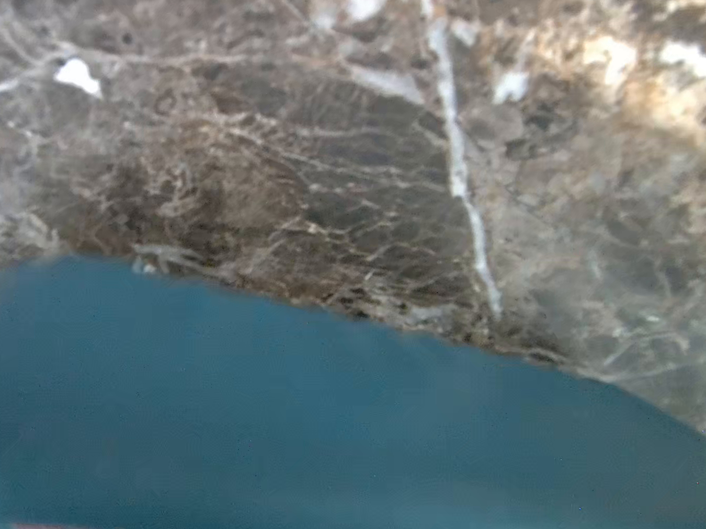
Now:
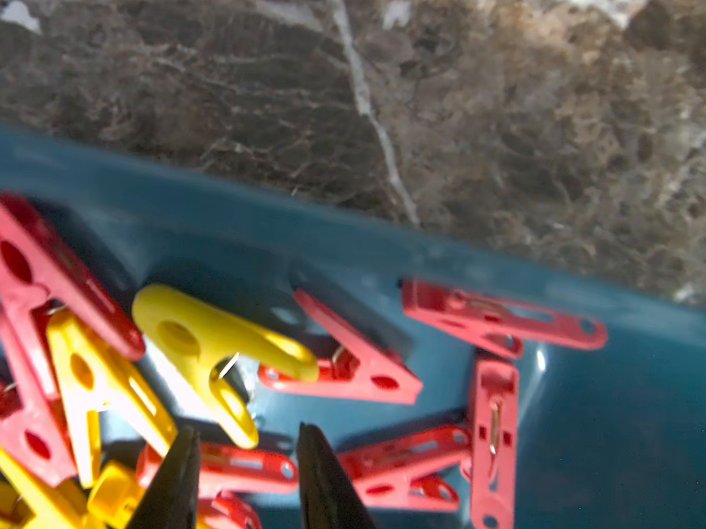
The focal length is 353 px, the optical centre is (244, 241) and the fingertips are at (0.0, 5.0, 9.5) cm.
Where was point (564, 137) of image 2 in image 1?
[676, 227]
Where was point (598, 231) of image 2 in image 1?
[695, 325]
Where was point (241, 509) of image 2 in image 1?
out of view
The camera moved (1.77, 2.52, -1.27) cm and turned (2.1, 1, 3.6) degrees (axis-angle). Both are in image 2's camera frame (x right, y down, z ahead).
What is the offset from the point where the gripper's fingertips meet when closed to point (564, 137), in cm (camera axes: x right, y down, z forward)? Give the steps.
Same point in image 1: (676, 227)
Lens distortion: small
Without the rotation = (676, 227) rotated by (-2.1, -1, -3.6) degrees = (659, 214)
Parallax in x = 659 − 564 = 95 px
Pixels from centre = 659 − 244 = 415 px
Depth = (focal length × move right − pixels from centre × move ahead) ÷ parallax = (353 × 1.77 − 415 × (-1.27)) ÷ 95 = (624.81 − (-527.05)) ÷ 95 = 1151.86 ÷ 95 = 12.1 cm
Right of the camera ≈ 11.0 cm
Down from the camera ≈ -3.4 cm
From the fingertips = (right, down, depth) − fingertips = (11.0, -3.4, 12.1) − (0.0, 5.0, 9.5) = (11.0, -8.4, 2.6) cm
Between the fingers? no
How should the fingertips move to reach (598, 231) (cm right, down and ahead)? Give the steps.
Same point in image 1: (695, 325)
Lens distortion: small
Without the rotation = (695, 325) rotated by (-2.1, -1, -3.6) degrees = (687, 309)
Parallax in x = 687 − 598 = 89 px
Pixels from centre = 687 − 244 = 443 px
Depth = (focal length × move right − pixels from centre × move ahead) ÷ parallax = (353 × 1.77 − 443 × (-1.27)) ÷ 89 = (624.81 − (-562.61)) ÷ 89 = 1187.42 ÷ 89 = 13.3 cm
Right of the camera = (x − centre x) × depth ÷ focal length = (598 − 244) × 13.3 ÷ 353 = 13.3 cm
Down from the camera = (y − centre y) × depth ÷ focal length = (231 − 241) × 13.3 ÷ 353 = -0.4 cm
From the fingertips = (right, down, depth) − fingertips = (13.3, -0.4, 13.3) − (0.0, 5.0, 9.5) = (13.3, -5.4, 3.8) cm
Between the fingers? no
